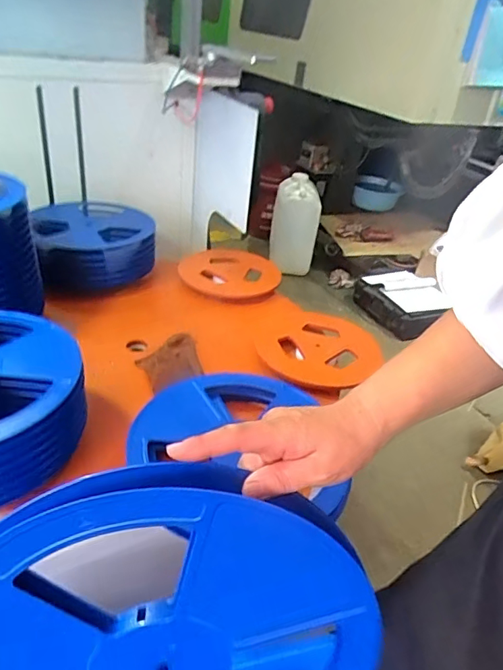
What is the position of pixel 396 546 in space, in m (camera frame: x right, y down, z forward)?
(0.379, 0.554, 1.296)

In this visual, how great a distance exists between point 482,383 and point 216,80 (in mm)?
1130

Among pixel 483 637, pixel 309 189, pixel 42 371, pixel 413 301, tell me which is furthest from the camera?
pixel 309 189

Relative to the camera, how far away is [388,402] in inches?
14.58

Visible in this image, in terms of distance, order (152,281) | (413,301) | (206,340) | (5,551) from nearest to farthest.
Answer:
(5,551) → (206,340) → (152,281) → (413,301)

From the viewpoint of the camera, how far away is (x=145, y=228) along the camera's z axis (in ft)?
4.13

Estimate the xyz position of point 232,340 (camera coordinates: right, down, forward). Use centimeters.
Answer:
(-4.5, 1.4, 116.8)

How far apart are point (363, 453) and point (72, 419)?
0.49 meters

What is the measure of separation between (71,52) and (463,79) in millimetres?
1509

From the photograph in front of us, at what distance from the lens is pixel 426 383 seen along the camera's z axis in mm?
378

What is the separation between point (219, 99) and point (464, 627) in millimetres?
1387

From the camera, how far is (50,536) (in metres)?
0.31

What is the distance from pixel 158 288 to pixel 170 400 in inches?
21.52

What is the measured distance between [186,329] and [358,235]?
173.4 centimetres

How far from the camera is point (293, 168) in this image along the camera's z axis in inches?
110.86

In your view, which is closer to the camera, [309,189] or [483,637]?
[483,637]

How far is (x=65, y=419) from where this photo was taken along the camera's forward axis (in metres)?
0.70

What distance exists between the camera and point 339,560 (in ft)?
1.13

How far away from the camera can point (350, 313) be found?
2.35m

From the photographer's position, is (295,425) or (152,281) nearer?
(295,425)

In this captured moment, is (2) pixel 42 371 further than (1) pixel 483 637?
Yes

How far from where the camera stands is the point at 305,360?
3.420ft

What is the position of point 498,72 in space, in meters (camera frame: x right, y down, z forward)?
(1.025, -1.089, 2.051)
